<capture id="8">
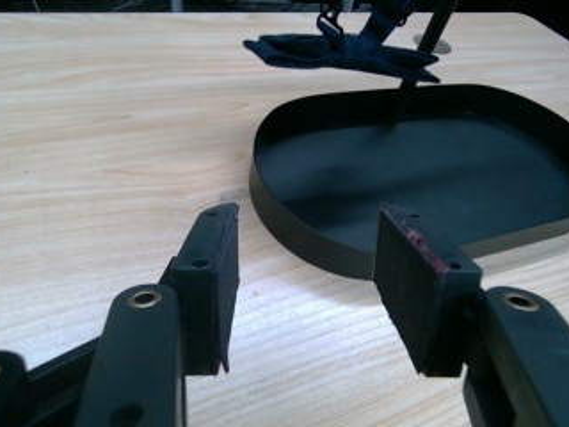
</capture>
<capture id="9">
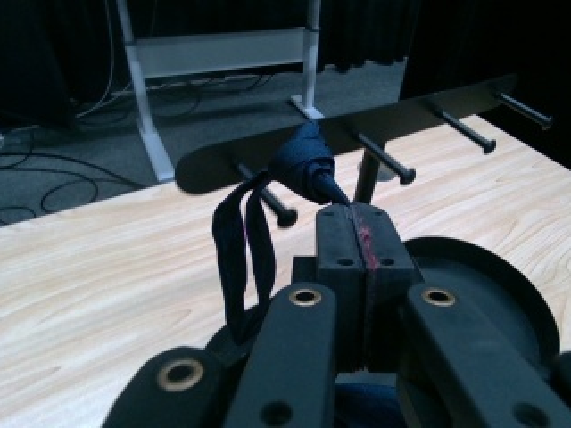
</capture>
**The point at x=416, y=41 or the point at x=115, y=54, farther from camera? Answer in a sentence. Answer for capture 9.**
The point at x=115, y=54 is more distant.

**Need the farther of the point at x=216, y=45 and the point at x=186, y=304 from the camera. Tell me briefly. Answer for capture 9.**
The point at x=216, y=45.

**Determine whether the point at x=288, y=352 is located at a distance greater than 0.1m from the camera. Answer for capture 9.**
no

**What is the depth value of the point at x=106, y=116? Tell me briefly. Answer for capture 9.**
1.761m or so.

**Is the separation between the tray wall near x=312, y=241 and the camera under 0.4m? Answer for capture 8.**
yes

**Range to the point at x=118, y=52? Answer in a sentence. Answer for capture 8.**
It's about 0.351m away.

